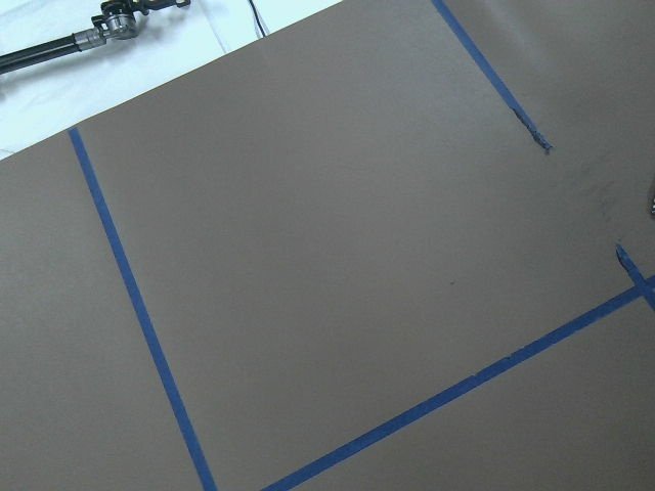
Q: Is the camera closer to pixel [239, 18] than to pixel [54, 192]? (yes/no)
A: no
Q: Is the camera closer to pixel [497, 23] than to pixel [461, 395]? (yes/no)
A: no
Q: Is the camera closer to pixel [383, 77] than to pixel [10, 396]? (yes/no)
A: no
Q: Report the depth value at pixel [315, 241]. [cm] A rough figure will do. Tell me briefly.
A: Roughly 43 cm from the viewpoint.
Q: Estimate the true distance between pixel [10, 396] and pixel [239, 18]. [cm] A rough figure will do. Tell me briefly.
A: Around 46 cm, point to point.
